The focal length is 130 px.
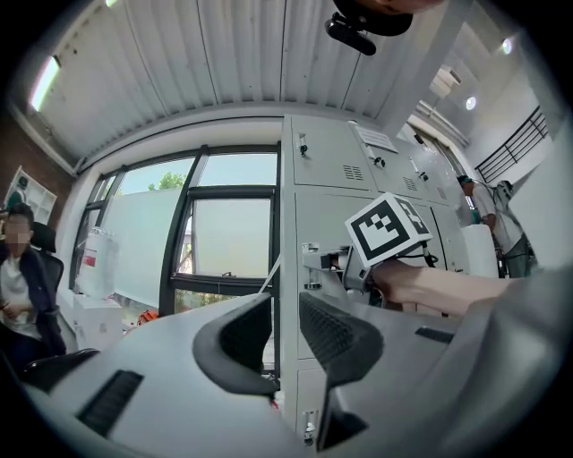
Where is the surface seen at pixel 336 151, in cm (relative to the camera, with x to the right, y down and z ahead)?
(18.6, -28.7, 45.1)

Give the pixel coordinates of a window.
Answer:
[227,237]

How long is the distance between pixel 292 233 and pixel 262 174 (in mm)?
1193

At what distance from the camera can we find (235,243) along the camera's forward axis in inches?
45.65

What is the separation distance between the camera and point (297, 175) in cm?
39.6

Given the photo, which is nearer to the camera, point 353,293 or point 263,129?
point 353,293

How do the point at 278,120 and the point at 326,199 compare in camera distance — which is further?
the point at 278,120

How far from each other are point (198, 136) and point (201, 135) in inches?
2.04

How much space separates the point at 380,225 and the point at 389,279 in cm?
7.3

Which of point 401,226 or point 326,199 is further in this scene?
point 326,199

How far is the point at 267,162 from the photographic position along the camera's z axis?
1.408 meters

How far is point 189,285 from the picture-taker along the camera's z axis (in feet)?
2.835

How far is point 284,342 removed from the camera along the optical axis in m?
0.240

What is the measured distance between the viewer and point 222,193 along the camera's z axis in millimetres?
1155

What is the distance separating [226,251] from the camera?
3.751ft

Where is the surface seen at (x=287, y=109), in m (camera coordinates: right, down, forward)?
(0.013, -1.216, 1.125)

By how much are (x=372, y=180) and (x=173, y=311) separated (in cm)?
155.3

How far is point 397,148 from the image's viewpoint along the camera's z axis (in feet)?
1.710
